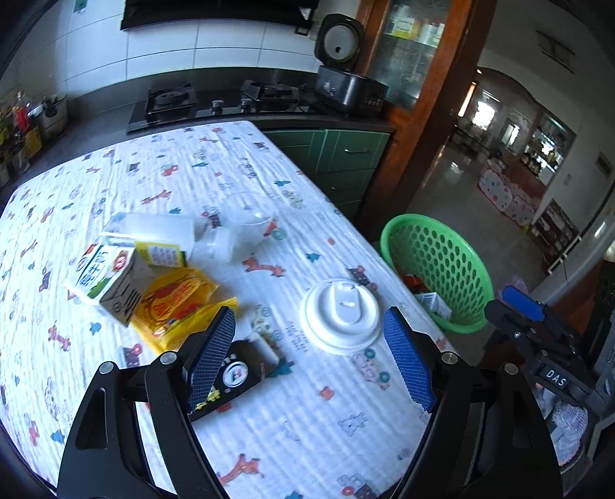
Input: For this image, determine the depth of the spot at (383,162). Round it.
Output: 116 centimetres
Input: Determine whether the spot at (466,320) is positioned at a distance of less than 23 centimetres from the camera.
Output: no
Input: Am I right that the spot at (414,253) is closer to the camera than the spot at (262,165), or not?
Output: no
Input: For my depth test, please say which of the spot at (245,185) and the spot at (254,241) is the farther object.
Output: the spot at (245,185)
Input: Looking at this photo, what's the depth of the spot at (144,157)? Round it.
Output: 38 centimetres
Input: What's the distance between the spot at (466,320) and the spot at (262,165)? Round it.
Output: 51 centimetres
